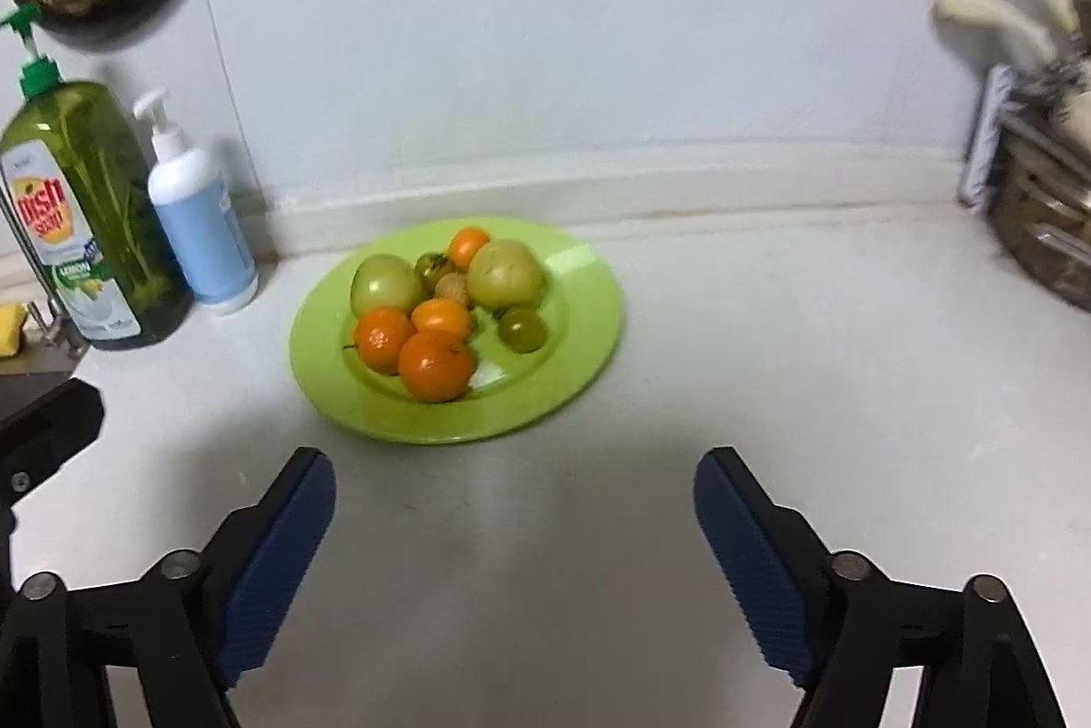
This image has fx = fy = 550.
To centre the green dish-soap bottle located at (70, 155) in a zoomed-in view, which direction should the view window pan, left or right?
left
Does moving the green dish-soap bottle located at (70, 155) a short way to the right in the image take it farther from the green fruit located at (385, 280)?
no
